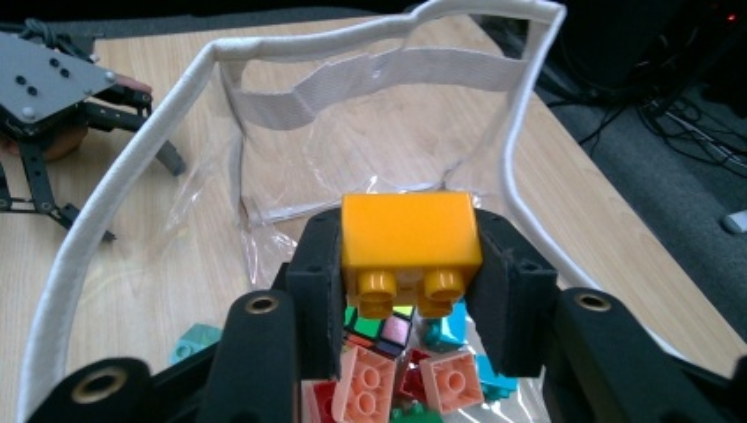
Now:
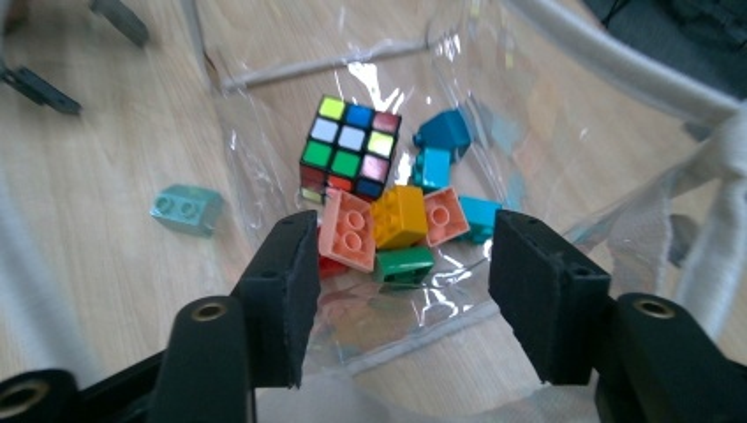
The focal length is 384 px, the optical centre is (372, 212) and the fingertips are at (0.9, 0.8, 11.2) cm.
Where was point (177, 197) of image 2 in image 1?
[197, 345]
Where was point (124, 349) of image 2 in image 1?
out of view
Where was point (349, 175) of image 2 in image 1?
[370, 336]
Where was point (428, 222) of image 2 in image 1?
[443, 389]
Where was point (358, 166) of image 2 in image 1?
[379, 329]
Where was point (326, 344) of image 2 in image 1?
out of view
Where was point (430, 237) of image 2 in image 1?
[443, 404]
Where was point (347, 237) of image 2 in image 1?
[362, 398]
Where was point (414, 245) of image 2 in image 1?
[428, 411]
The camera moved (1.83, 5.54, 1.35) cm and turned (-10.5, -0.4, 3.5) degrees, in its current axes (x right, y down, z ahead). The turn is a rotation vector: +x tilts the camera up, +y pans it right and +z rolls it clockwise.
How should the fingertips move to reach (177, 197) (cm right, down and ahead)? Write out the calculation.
Same point in image 1: (197, 345)
Lens distortion: small
Corrected for the turn = (197, 345) rotated by (10.5, 0.4, -3.5) degrees = (214, 280)
Disparity in y = 280 − 197 = 83 px
Pixels from centre = 280 − 212 = 68 px
Depth = (focal length × move down − pixels from centre × move ahead) / disparity = (384 × 5.54 − 68 × 1.35) / 83 = (2127.36 − 91.8) / 83 = 2035.56 / 83 = 24.5 cm
Right of the camera = (x − centre x) × depth / focal length = (177 − 372) × 24.5 / 384 = -12.4 cm
Down from the camera = (y − centre y) × depth / focal length = (197 − 212) × 24.5 / 384 = -1.0 cm
Offset = (right, down, depth) − fingertips = (-12.4, -1.0, 24.5) − (0.9, 0.8, 11.2) = (-13.3, -1.8, 13.3) cm
Would the fingertips close on that exact spot? no
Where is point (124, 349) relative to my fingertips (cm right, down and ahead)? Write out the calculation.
Same point in image 1: out of view, so can't triangulate
Depth by eye ≈ 23.7 cm
Right of the camera ≈ -15.5 cm
Down from the camera ≈ 8.5 cm
Offset = (right, down, depth) − fingertips = (-15.5, 8.5, 23.7) − (0.9, 0.8, 11.2) = (-16.4, 7.7, 12.5) cm
Would the fingertips close on that exact spot? no
